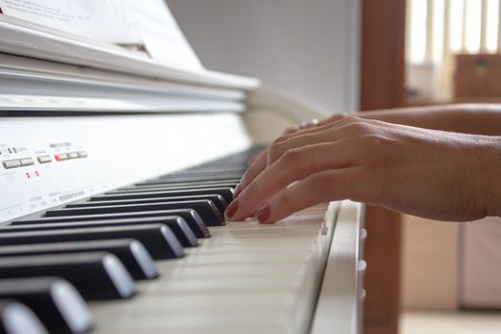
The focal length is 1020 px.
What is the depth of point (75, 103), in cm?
58.9
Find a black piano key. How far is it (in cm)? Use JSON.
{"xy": [182, 213], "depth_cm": 48.0}
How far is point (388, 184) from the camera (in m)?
0.492
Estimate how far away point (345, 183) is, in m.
0.486
